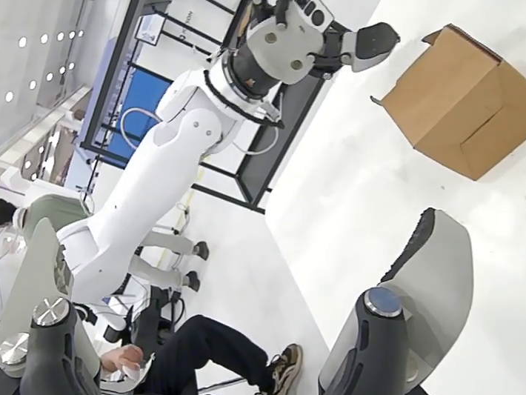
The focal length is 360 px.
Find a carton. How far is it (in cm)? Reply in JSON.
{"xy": [469, 104], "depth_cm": 26.8}
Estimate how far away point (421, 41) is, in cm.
43.6
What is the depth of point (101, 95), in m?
1.372
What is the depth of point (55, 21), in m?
5.551
